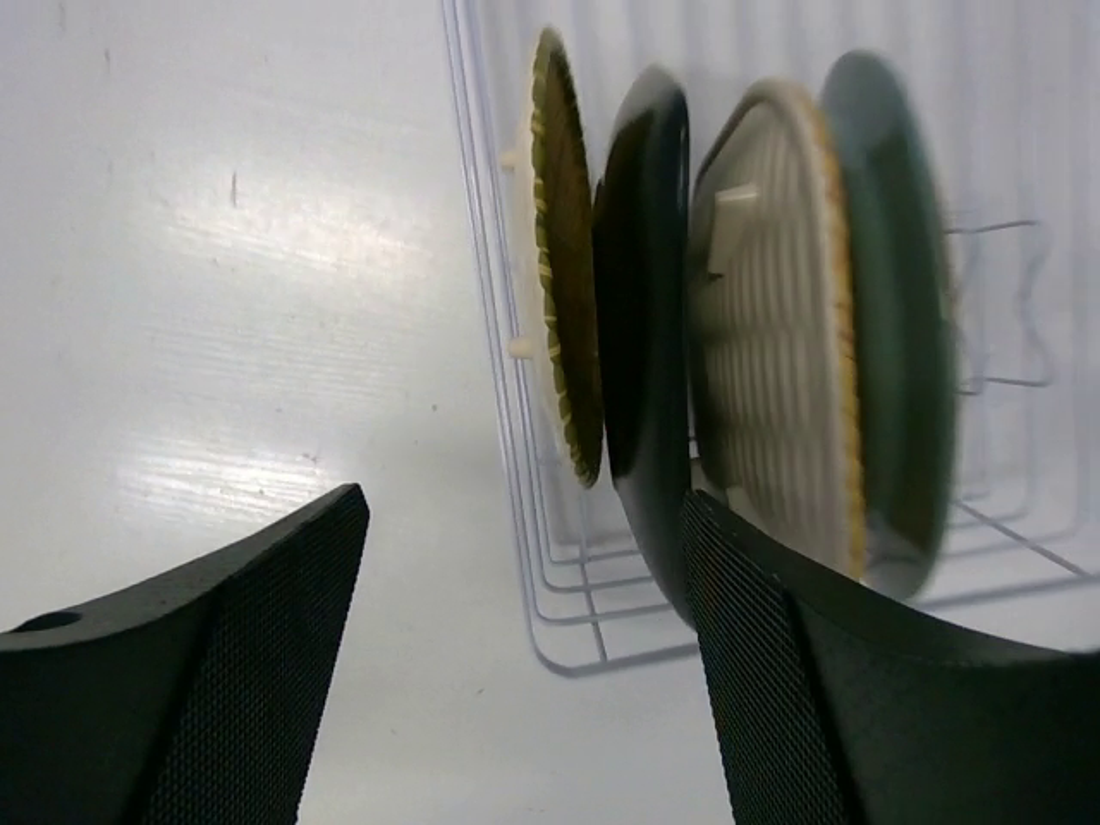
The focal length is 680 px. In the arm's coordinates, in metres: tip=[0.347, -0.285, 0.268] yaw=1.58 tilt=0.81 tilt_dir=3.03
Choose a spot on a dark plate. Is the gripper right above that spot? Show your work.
Dark plate: at (865, 102)
Where the gripper would land: (486, 415)
Gap right in the image ≈ 0.114 m
Gap up in the image ≈ 0.114 m
Image right, in the arm's axes = (cos(yaw), sin(yaw)) = (cos(1.58), sin(1.58)) = (-0.009, 1.000)
Image up, in the arm's axes = (-sin(yaw), cos(yaw)) = (-1.000, -0.009)
Move = gap right · image right + gap up · image up = 0.114 · (-0.009, 1.000) + 0.114 · (-1.000, -0.009) = (-0.115, 0.113) m
Goal = tip + move = (0.347, -0.285) + (-0.115, 0.113) = (0.232, -0.172) m
Distance to move = √((-0.115)² + 0.113²) = 0.161 m
Lined up (within 0.02 m)? 0.161 ≥ 0.02, so no
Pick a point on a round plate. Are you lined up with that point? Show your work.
Round plate: at (640, 236)
Where the gripper would land: (486, 415)
Gap right in the image ≈ 0.036 m
Gap up in the image ≈ 0.065 m
Image right, in the arm's axes = (cos(yaw), sin(yaw)) = (cos(1.58), sin(1.58)) = (-0.009, 1.000)
Image up, in the arm's axes = (-sin(yaw), cos(yaw)) = (-1.000, -0.009)
Move = gap right · image right + gap up · image up = 0.036 · (-0.009, 1.000) + 0.065 · (-1.000, -0.009) = (-0.065, 0.035) m
Goal = tip + move = (0.347, -0.285) + (-0.065, 0.035) = (0.282, -0.250) m
Distance to move = √((-0.065)² + 0.035²) = 0.074 m
Lined up (within 0.02 m)? 0.074 ≥ 0.02, so no
